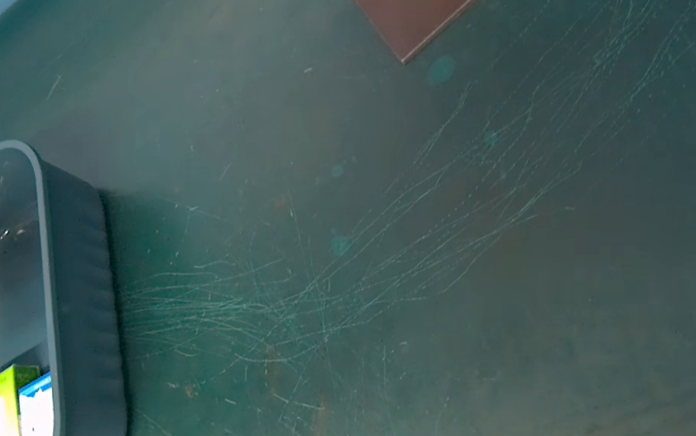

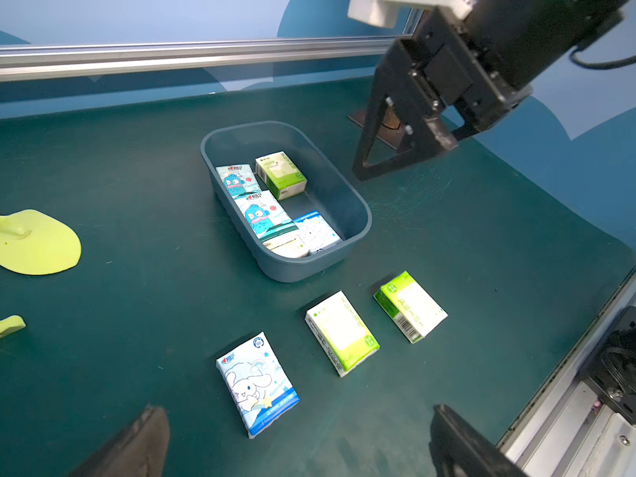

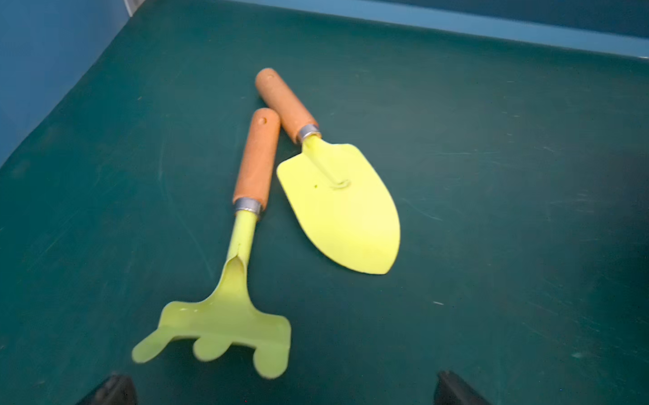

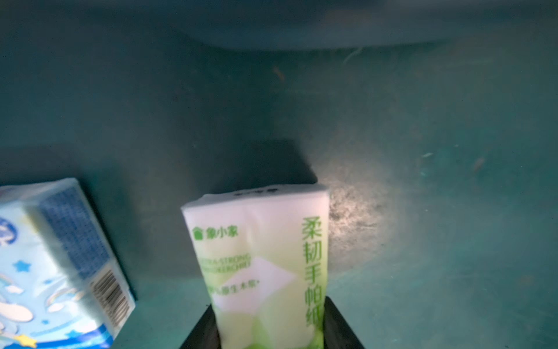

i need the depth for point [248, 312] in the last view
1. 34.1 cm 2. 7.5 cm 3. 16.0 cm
2.
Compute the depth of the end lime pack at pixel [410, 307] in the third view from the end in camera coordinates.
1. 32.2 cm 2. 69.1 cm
1.
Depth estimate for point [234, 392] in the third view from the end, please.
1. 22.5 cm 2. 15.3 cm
1.
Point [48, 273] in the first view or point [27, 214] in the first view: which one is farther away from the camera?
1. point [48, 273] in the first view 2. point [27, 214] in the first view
2.
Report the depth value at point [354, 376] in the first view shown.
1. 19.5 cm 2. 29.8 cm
2.
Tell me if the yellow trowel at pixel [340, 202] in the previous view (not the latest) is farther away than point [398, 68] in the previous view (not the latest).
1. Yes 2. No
2.
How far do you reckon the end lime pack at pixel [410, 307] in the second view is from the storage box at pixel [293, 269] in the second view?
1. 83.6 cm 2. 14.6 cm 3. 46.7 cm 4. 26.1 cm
2.
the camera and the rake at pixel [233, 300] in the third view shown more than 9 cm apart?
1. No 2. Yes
2.
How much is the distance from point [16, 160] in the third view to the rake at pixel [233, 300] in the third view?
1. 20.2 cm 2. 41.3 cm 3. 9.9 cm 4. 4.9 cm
1.
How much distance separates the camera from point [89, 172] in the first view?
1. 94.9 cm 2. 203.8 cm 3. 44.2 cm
3.
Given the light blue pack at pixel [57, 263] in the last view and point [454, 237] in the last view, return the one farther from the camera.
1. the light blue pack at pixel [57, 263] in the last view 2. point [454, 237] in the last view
2.
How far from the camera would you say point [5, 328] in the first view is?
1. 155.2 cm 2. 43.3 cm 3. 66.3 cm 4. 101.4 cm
2.
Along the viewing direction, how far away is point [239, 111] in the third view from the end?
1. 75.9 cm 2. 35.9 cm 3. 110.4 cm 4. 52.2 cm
4.
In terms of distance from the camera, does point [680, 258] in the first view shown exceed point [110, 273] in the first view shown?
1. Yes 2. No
2.
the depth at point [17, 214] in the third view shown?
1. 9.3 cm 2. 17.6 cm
2.
